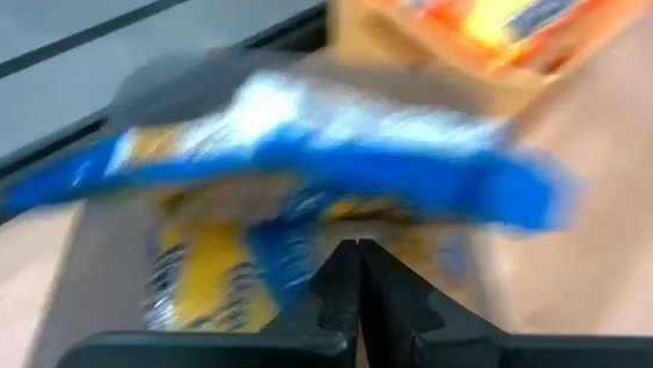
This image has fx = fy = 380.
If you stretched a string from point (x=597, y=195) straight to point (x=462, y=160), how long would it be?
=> About 20 cm apart.
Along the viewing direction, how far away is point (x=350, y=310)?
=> Roughly 7 cm from the viewpoint.
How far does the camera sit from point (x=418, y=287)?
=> 7 cm, roughly.
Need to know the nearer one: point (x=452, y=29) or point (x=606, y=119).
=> Should be point (x=452, y=29).
